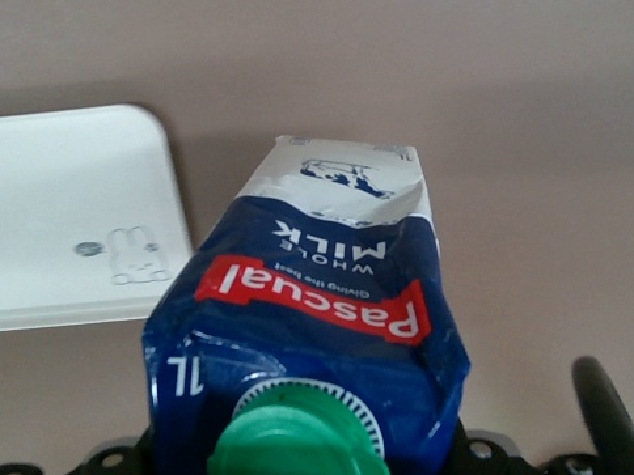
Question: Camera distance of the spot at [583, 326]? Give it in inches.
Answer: 21.4 in

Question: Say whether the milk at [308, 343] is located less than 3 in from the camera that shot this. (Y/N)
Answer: N

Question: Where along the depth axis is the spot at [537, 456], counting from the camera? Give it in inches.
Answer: 24.8 in

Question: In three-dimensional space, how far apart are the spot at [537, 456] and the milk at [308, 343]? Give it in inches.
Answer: 25.0 in

